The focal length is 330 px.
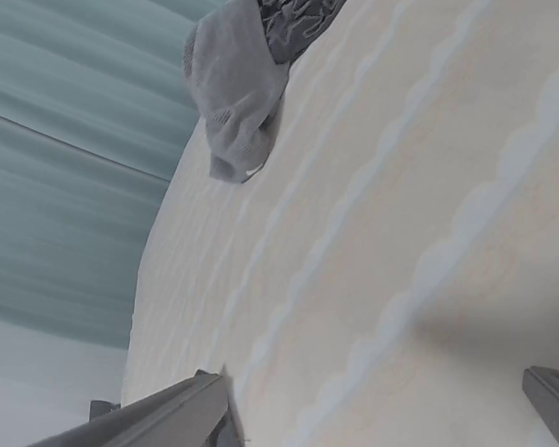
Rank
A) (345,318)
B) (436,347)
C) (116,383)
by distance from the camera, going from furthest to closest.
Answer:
(116,383) → (345,318) → (436,347)

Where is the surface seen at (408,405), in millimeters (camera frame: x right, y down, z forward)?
(48, 74, 114)

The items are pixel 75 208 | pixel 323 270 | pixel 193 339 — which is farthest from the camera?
pixel 75 208

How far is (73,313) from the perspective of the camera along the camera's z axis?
7.287ft

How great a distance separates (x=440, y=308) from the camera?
0.375 feet

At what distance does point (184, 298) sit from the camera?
0.502 meters

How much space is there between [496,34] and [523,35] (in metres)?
0.017

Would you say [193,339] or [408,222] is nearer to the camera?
[408,222]

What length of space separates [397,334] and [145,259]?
1.414 m

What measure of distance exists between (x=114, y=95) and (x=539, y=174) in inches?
66.22

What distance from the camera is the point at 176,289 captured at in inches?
22.64

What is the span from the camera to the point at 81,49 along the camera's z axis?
1275 millimetres

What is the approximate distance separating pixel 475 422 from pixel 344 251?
11.0cm

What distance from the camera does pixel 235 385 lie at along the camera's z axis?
0.263 metres

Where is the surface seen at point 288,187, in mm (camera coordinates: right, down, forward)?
(7, -30, 273)

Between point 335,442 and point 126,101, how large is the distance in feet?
5.391

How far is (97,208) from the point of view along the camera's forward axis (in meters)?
1.765

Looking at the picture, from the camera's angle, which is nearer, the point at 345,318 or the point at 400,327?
the point at 400,327

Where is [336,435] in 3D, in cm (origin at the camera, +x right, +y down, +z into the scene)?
(2.3, 10.6, 14.5)

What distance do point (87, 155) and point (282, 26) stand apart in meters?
1.556

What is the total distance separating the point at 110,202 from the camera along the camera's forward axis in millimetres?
1755

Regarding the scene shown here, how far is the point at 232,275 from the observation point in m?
0.334

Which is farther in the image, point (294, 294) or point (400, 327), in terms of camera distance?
point (294, 294)
